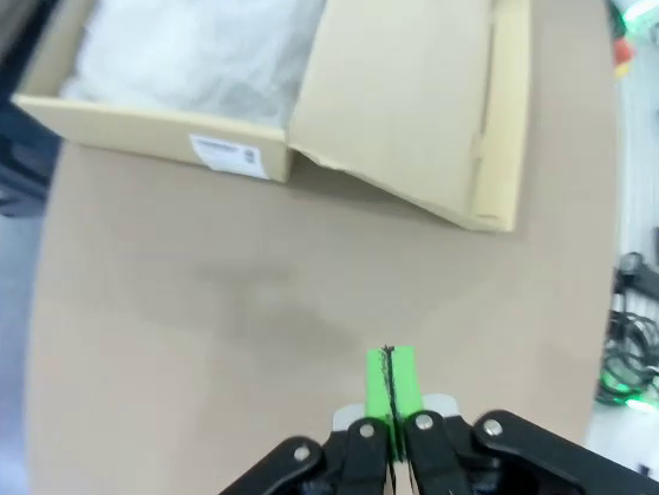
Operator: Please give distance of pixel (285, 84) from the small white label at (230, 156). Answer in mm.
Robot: 70 millimeters
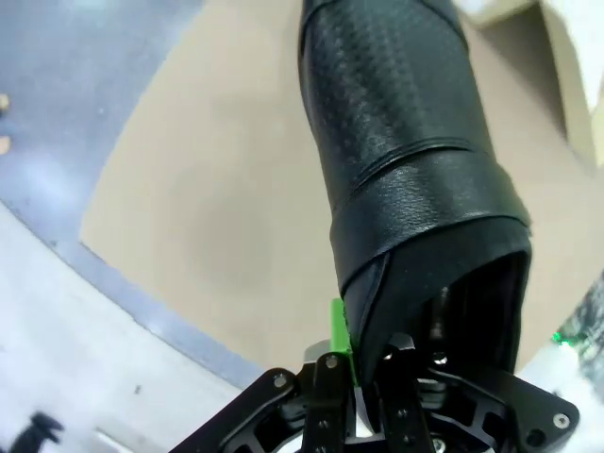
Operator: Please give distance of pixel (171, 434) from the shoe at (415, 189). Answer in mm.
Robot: 2142 millimeters
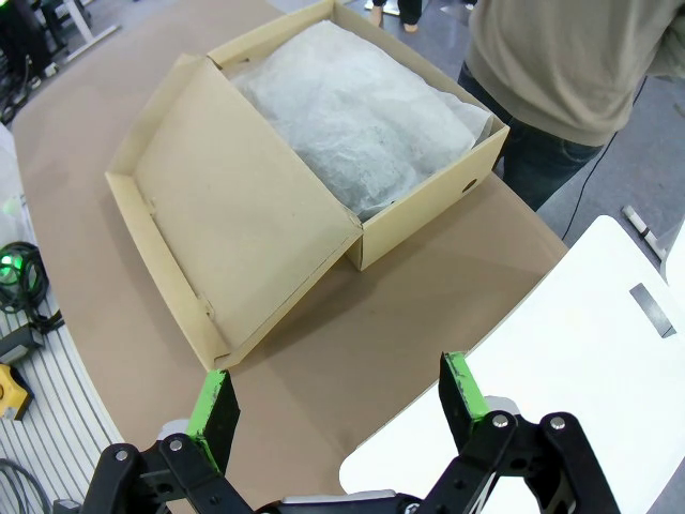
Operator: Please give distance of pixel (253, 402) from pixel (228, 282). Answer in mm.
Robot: 138 millimeters
